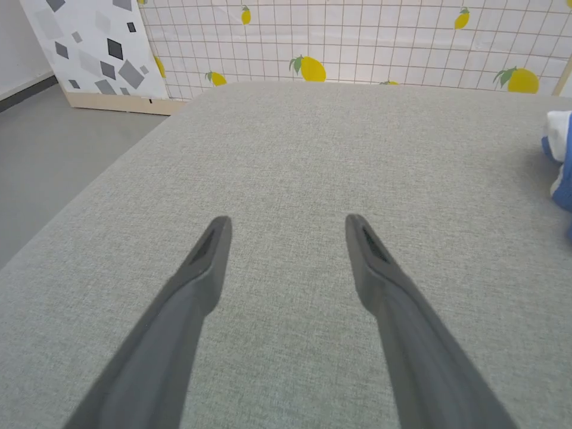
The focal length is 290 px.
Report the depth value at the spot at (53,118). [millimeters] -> Roughly 1234 mm.
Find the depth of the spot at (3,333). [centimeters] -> Roughly 20 cm.
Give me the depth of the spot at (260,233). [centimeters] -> Roughly 22 cm.
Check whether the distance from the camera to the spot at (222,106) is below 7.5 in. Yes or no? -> No.
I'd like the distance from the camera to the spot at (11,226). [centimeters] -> Roughly 78 cm.
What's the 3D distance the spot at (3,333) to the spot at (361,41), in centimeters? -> Roughly 94 cm.
